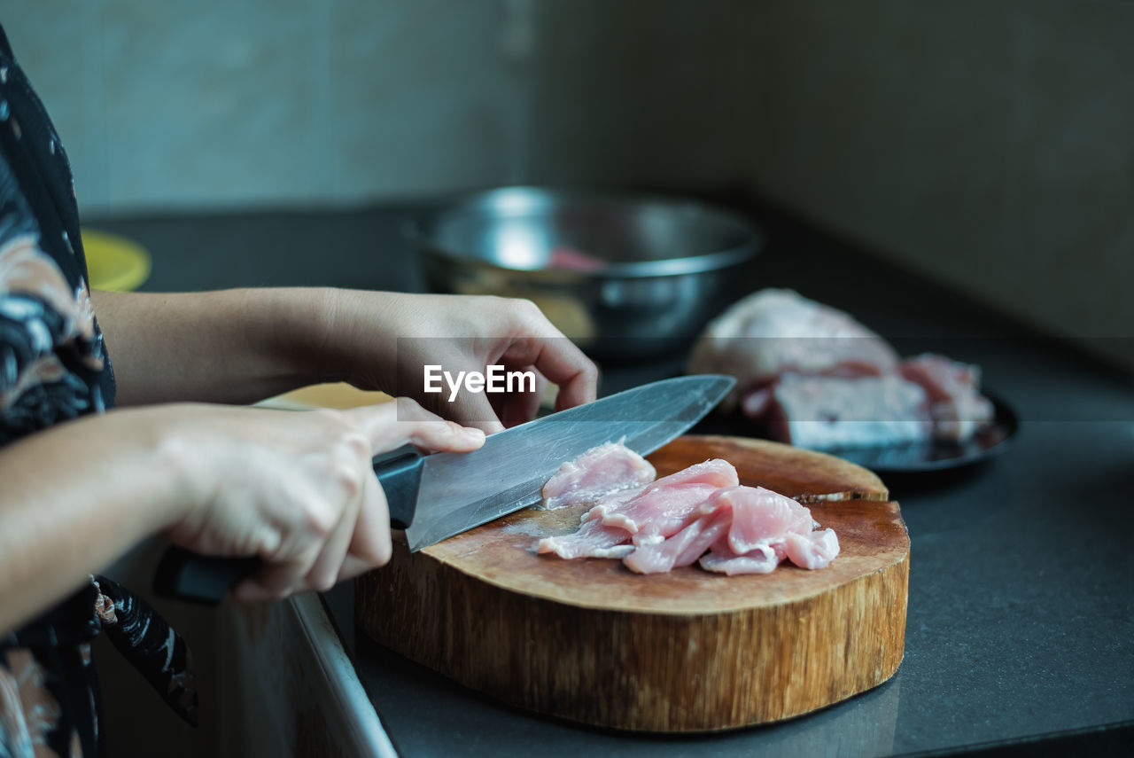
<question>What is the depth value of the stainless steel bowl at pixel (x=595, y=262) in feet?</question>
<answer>4.2 feet.</answer>
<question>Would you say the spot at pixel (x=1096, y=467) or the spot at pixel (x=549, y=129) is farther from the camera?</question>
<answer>The spot at pixel (x=549, y=129).</answer>
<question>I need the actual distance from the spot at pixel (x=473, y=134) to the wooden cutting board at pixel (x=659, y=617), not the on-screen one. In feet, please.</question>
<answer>3.2 feet.</answer>
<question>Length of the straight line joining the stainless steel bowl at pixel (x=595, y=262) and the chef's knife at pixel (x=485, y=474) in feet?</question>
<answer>1.7 feet.</answer>
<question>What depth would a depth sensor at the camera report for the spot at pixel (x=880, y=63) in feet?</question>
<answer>4.7 feet.</answer>
